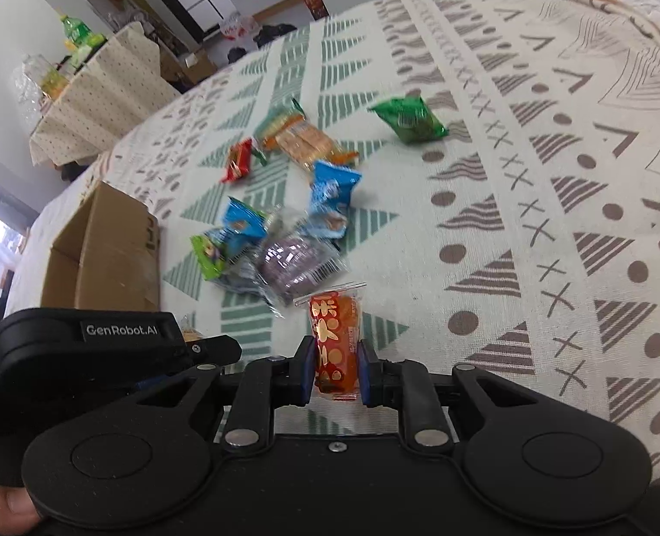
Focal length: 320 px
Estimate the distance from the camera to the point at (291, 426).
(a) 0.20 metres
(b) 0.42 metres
(a) 0.20 metres
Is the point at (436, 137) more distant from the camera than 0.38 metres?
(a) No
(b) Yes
(a) No
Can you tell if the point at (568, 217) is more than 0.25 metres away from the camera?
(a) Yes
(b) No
(b) No
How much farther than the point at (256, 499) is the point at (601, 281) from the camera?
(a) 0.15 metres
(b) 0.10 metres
(b) 0.10 metres
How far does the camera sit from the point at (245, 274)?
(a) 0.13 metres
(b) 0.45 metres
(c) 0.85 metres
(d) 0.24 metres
(d) 0.24 metres
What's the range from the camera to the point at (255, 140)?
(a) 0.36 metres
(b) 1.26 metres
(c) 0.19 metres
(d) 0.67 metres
(a) 0.36 metres
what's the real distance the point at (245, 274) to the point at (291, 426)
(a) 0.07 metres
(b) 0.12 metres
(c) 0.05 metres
(b) 0.12 metres
